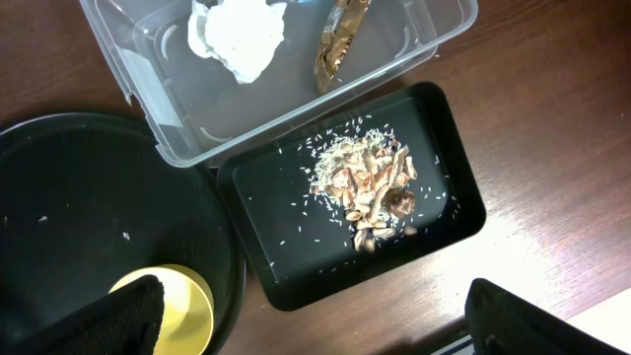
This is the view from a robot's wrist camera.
Q1. If the gold-brown wrapper were shoved straight away from the white tissue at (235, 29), which way would it slide in the camera's view, right or left?
A1. right

Q2. Stitching this image onto the right end of a panorama, would the yellow bowl at (189, 304) sit nearer the stitch line than the far edge?
A2. yes

Q3. If this photo were mirrored horizontally, which would appear on the right, the gold-brown wrapper or the white tissue?
A3. the white tissue

